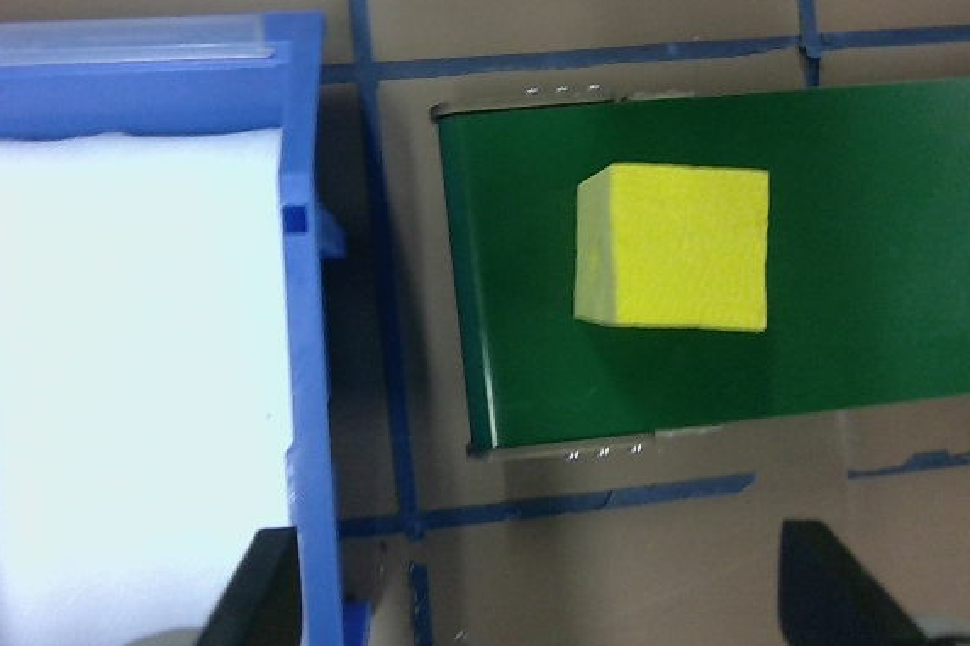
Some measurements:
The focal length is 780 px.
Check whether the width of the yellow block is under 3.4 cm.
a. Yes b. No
b
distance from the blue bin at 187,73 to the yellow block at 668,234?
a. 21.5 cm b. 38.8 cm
a
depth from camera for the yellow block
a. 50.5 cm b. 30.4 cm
b
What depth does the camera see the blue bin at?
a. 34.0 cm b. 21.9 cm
a
